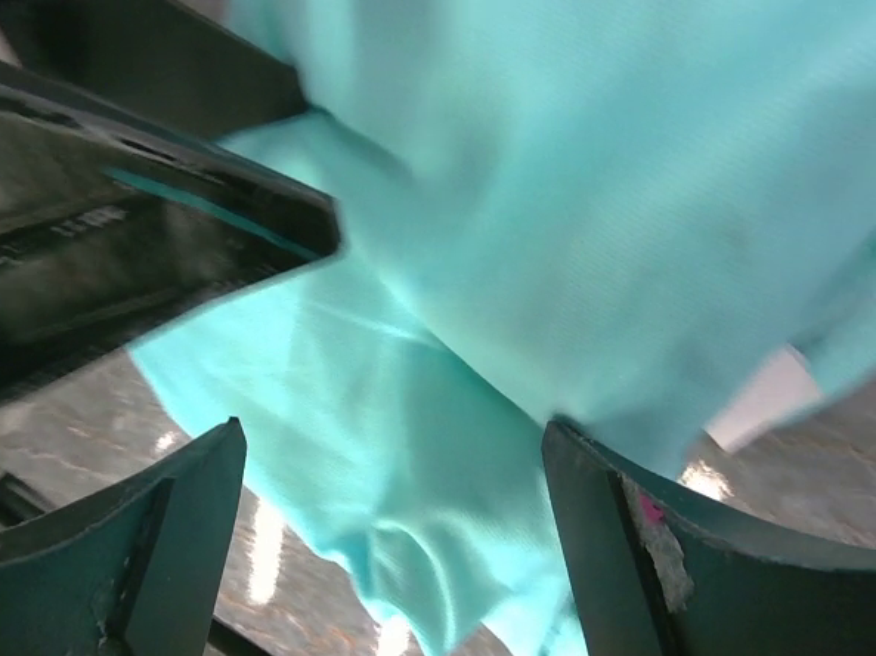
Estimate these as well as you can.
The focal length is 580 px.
Suppose you trimmed away the right half of the picture. Would most of the cloth at [604, 200] remain? -> no
For a grab at the centre of this view, which way would the grab be too far relative to the cloth at [604, 200], left or right? -> left
If this image is rotated 90 degrees clockwise, would the white label at [782, 387] end up above or below the gripper? -> below
